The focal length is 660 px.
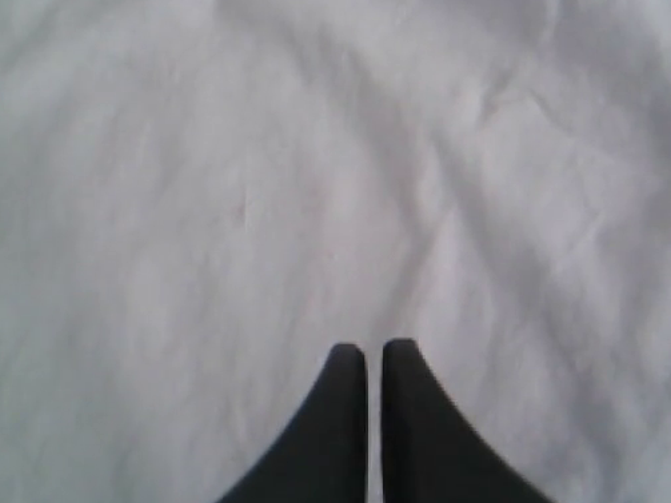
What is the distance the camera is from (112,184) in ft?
0.754

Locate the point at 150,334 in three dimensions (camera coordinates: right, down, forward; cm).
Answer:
(-5.9, 2.6, 21.7)

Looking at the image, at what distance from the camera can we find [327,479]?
0.251 ft

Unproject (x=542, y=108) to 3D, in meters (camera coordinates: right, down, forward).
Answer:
(0.060, -0.042, 0.188)

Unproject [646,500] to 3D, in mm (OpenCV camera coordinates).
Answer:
(78, 63, 167)

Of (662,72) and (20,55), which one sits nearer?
(662,72)

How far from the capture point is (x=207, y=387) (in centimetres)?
20.8

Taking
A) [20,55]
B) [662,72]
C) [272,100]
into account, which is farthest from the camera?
[20,55]

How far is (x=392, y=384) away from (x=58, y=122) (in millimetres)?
189

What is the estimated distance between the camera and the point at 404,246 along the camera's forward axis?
19.5 cm

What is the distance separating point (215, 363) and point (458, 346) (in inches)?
2.97

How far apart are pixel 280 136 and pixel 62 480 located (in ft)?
0.423

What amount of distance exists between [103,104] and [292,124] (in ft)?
0.239

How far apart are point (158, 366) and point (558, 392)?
0.122 meters

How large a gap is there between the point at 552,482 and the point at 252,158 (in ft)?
0.427

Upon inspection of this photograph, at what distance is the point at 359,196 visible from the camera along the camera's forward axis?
202 mm

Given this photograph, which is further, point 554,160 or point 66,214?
point 66,214

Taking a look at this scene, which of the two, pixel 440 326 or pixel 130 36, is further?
pixel 130 36

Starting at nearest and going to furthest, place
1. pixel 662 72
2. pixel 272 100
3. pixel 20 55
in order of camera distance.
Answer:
pixel 662 72, pixel 272 100, pixel 20 55

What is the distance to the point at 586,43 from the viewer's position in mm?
186

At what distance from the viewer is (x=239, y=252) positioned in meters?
0.212

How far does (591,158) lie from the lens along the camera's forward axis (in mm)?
182

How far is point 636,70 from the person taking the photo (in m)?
0.181
